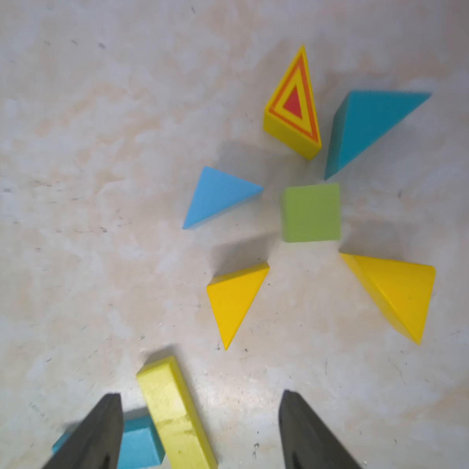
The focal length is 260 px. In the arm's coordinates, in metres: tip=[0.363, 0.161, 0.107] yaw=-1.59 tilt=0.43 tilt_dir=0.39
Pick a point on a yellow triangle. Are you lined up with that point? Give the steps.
Yellow triangle: at (235, 301)
Spot straight below the gripper: (225, 328)
Gap right in the picture ~ 0.006 m
Gap up in the picture ~ 0.016 m
Picture right, in the arm's axes = (cos(yaw), sin(yaw)) = (cos(-1.59), sin(-1.59)) = (-0.019, -1.000)
Picture up, in the arm's axes = (-sin(yaw), cos(yaw)) = (1.000, -0.019)
Move = gap right * picture right + gap up * picture up = 0.006 * (-0.019, -1.000) + 0.016 * (1.000, -0.019) = (0.016, -0.006) m
Goal = tip + move = (0.363, 0.161) + (0.016, -0.006) = (0.379, 0.155) m
Length of the move = sqrt(0.016**2 + (-0.006)**2) = 0.017 m
Lined up (within 0.02 m)? 0.017 < 0.02, so yes
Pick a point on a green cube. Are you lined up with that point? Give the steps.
Green cube: at (311, 212)
Spot straight below the gripper: (225, 328)
Gap right in the picture ~ 0.048 m
Gap up in the picture ~ 0.067 m
Picture right, in the arm's axes = (cos(yaw), sin(yaw)) = (cos(-1.59), sin(-1.59)) = (-0.019, -1.000)
Picture up, in the arm's axes = (-sin(yaw), cos(yaw)) = (1.000, -0.019)
Move = gap right * picture right + gap up * picture up = 0.048 * (-0.019, -1.000) + 0.067 * (1.000, -0.019) = (0.066, -0.049) m
Goal = tip + move = (0.363, 0.161) + (0.066, -0.049) = (0.429, 0.112) m
Length of the move = sqrt(0.066**2 + (-0.049)**2) = 0.082 m
Lined up (within 0.02 m)? 0.082 >= 0.02, so no
